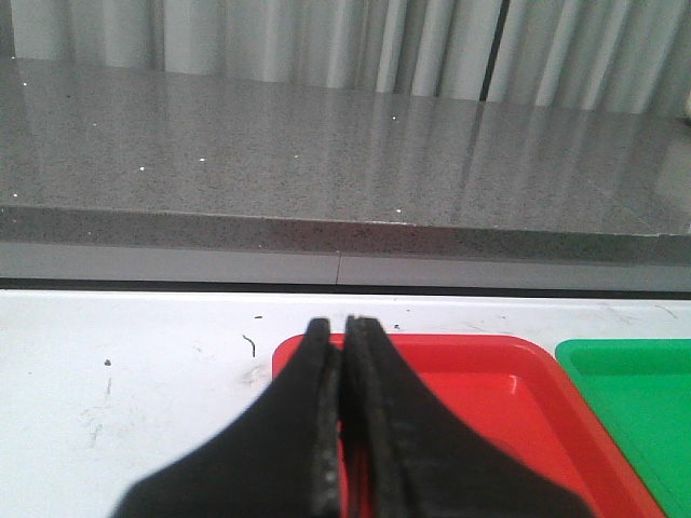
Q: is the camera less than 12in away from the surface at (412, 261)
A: No.
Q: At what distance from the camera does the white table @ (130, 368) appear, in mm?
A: 470mm.
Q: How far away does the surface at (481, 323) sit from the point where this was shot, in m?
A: 0.59m.
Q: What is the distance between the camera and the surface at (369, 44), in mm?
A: 1051mm.
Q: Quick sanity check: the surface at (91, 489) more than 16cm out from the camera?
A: Yes.
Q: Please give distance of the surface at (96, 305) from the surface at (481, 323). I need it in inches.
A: 16in.
